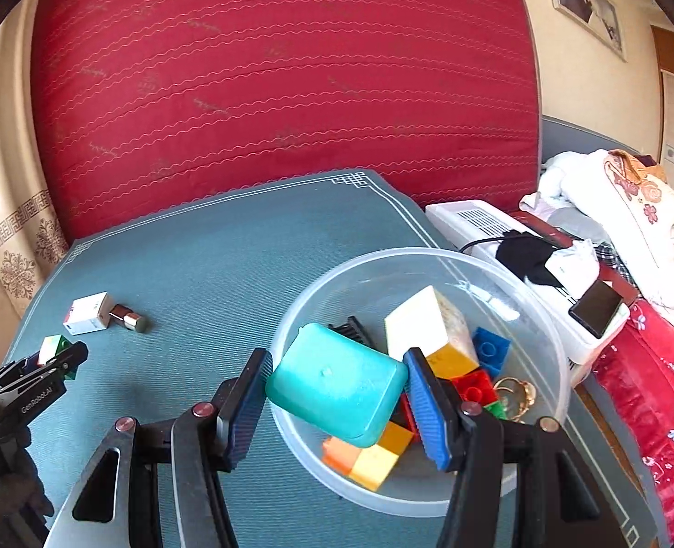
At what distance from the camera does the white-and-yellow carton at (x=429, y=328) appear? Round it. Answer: 6 inches
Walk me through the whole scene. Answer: A black gripper with blue pads has a rounded teal case between its jaws, above a clear round bowl holding colored blocks, a white-and-yellow box and a gold-colored item. The bowl sits on a blue-green mat, with a small white box and a small dark cylinder off to the left and part of another gripper at the left edge. Behind are a red quilted panel, a patterned curtain, a white appliance-like unit and a pile of fabric on the right.
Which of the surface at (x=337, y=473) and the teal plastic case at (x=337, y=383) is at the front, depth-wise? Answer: the teal plastic case at (x=337, y=383)
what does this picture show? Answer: It shows a two-jaw gripper with a teal case at a clear bowl of mixed small objects, on a blue-green surface in front of a red quilted panel.
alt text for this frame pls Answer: A gripper holds a teal plastic case over a clear bowl of colorful blocks and small items on a blue-green surface.
